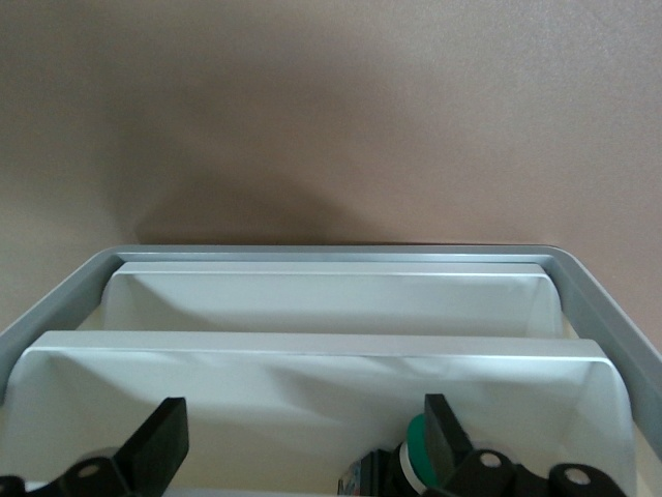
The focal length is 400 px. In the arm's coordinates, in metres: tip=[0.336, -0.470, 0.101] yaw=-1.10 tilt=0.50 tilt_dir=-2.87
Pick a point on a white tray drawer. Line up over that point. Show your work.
White tray drawer: pixel (310, 357)
Where the gripper would land: (313, 381)
Error right in the picture ~ 0.000 m
Error up in the picture ~ 0.013 m
Picture right, in the arm's axes = (cos(yaw), sin(yaw)) = (cos(-1.10), sin(-1.10)) = (0.454, -0.891)
Picture up, in the arm's axes = (-sin(yaw), cos(yaw)) = (0.891, 0.454)
Move = error right * picture right + error up * picture up = 0.000 * (0.454, -0.891) + 0.013 * (0.891, 0.454) = (0.012, 0.006) m
Goal = tip + move = (0.336, -0.470) + (0.012, 0.006) = (0.348, -0.464) m
Distance to move = sqrt(0.012**2 + 0.006**2) = 0.013 m
Lined up already (within 0.02 m)? 0.013 < 0.02, so yes
